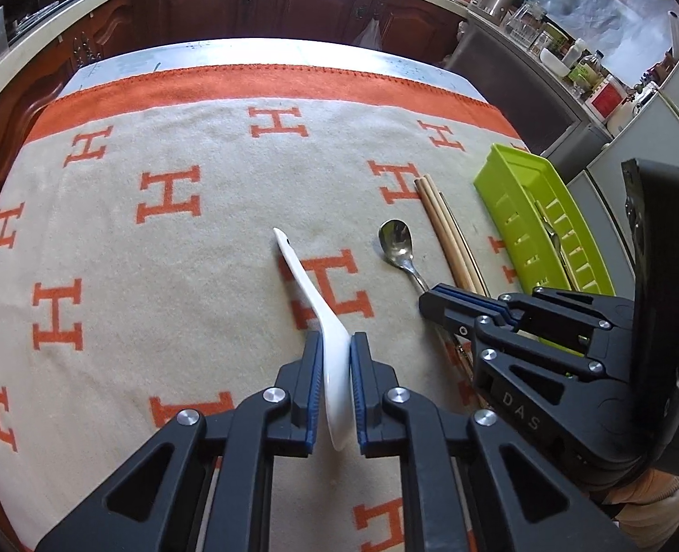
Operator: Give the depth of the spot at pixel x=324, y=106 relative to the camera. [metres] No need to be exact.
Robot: 0.23 metres.
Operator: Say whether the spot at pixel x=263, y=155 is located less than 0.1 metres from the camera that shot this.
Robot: No.
